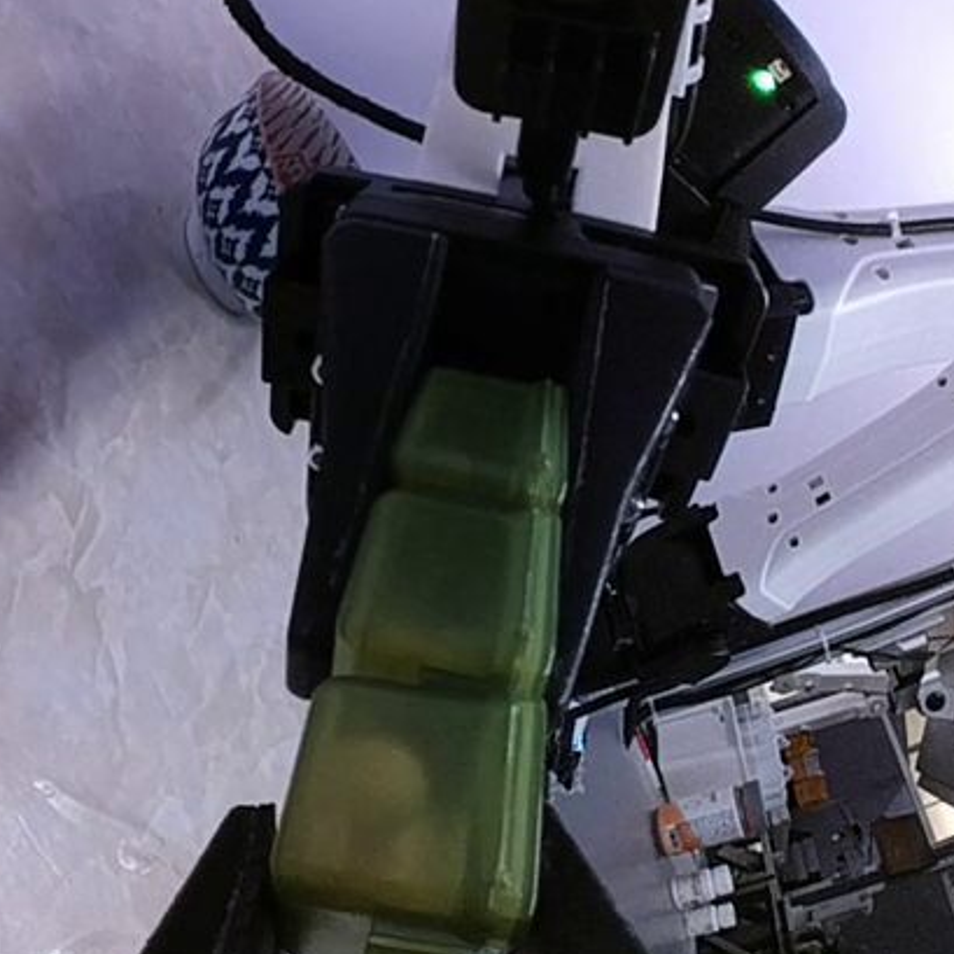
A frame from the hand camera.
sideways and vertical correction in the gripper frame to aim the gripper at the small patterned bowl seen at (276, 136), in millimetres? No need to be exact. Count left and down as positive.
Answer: 34, -58
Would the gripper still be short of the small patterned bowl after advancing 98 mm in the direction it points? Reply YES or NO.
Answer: YES
